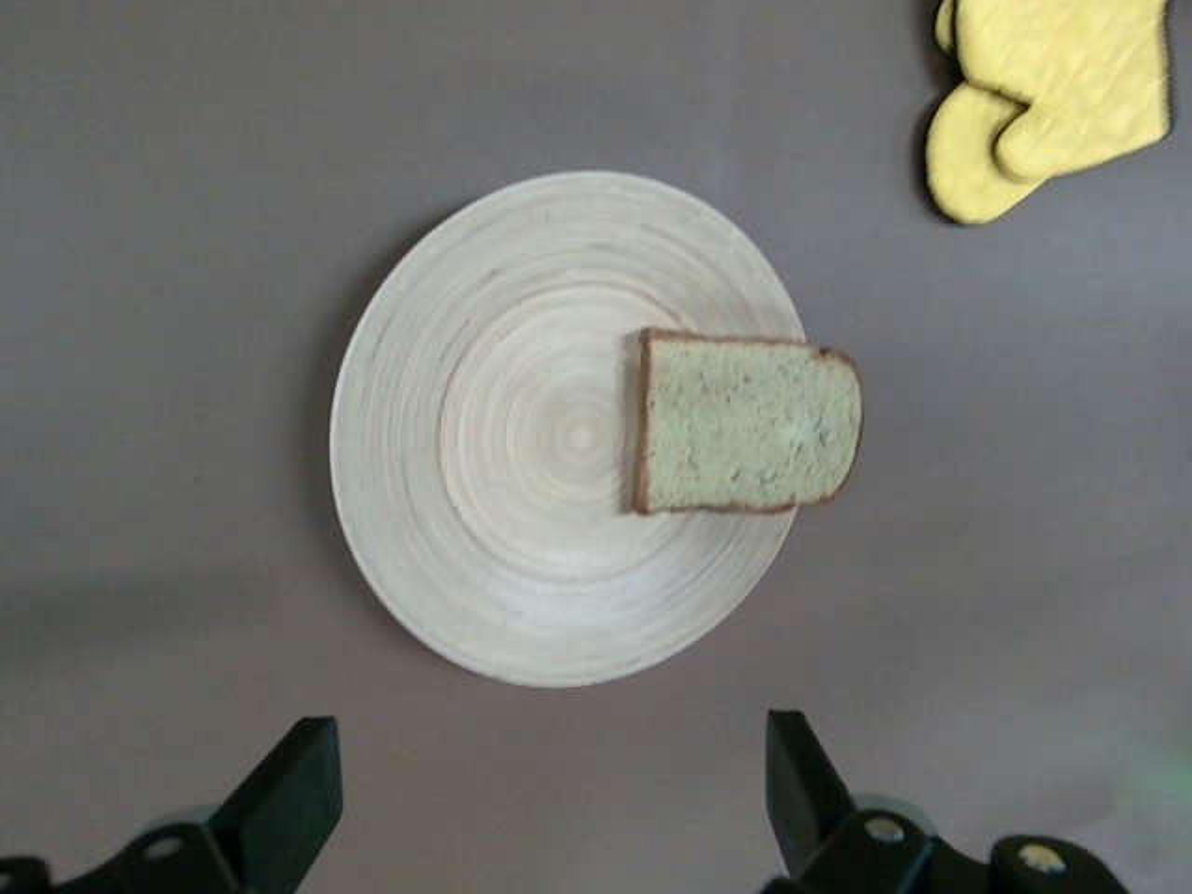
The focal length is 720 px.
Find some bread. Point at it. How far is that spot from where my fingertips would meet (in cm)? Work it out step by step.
Where the fingertips would meet: pixel (556, 728), depth ~ 16.4 cm
Bread: pixel (751, 419), depth ~ 45.2 cm
Forward = object depth - fingertip depth = 45.2 - 16.4 = 28.8 cm
Right of the fingertips ~ 10.4 cm
Down from the fingertips ~ -8.4 cm
Total distance = sqrt(forward**2 + right**2 + down**2) = sqrt(28.8**2 + 10.4**2 + (-8.4)**2) = 31.8 cm
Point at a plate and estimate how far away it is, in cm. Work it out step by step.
Position in the image: (487, 408)
Edges: (550, 684), (577, 174)
Span in the image = sqrt((577 - 550)**2 + (684 - 174)**2) = 511 px
Real span ~ 30.1 cm
Distance from the camera = focal length * real span / span in the image = 720 * 30.1 / 511 = 42.4 cm
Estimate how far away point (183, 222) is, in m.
0.358
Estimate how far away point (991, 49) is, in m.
0.497
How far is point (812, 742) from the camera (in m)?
0.134
